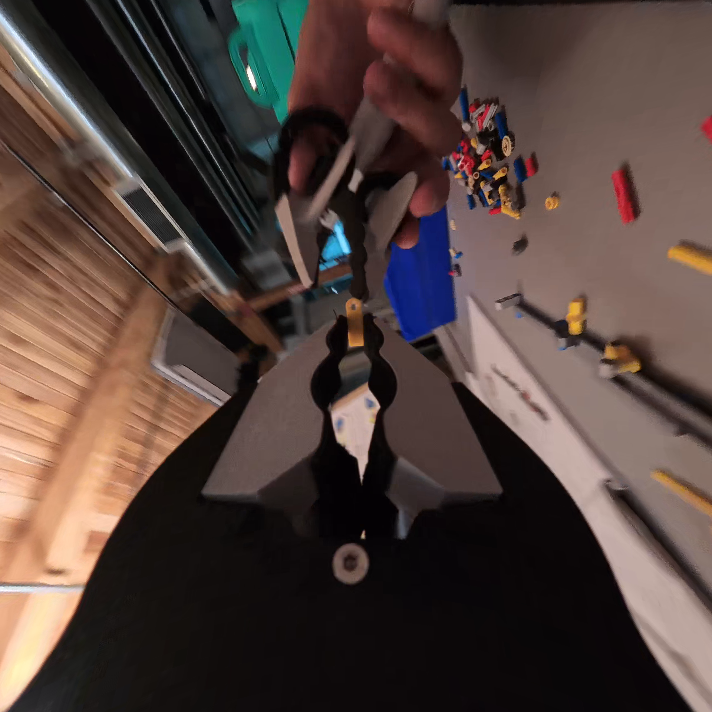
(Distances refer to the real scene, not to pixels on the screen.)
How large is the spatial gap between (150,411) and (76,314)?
1153 mm

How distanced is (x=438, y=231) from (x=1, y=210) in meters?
3.157

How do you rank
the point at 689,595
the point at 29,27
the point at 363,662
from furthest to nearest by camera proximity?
1. the point at 29,27
2. the point at 689,595
3. the point at 363,662

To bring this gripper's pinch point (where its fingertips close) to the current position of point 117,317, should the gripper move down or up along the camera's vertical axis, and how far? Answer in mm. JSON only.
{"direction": "up", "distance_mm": 391}

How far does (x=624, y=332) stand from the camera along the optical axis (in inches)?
6.59

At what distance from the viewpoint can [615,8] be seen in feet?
0.383

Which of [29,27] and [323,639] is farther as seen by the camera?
[29,27]

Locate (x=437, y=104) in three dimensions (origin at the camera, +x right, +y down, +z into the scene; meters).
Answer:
(0.046, -0.141, 0.168)

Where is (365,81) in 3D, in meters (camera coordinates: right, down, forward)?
(0.005, -0.143, 0.156)

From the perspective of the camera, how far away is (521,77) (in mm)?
180

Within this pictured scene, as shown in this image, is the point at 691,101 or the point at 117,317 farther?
the point at 117,317

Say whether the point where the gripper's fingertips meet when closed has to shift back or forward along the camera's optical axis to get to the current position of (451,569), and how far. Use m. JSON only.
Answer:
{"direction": "back", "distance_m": 0.104}

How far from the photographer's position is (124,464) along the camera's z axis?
278.2 centimetres

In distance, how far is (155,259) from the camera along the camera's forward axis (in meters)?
3.950

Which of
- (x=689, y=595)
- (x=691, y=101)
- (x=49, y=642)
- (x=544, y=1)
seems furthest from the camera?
(x=49, y=642)

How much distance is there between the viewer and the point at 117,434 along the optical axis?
240.1cm

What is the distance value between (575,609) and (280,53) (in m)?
1.347

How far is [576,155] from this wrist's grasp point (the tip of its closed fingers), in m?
0.149

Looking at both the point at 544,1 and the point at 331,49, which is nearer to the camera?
the point at 544,1

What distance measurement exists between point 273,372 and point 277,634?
0.070m

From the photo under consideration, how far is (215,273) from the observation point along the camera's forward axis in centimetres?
372.7

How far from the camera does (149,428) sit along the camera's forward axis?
3.161 meters

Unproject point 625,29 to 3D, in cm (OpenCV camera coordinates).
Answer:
(10.5, -12.7, 11.6)

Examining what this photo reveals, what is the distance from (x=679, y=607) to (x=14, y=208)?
3.527 metres

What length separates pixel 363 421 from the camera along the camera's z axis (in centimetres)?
63.5

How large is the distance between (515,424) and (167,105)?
6228 millimetres

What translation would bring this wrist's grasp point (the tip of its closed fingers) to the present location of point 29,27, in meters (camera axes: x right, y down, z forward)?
(-2.418, -2.417, 2.062)
